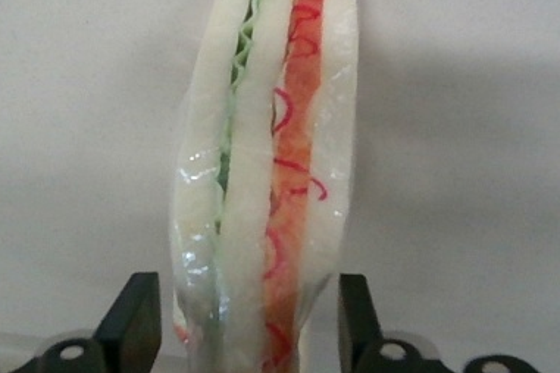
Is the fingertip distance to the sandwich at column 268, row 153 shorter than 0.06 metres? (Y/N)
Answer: Y
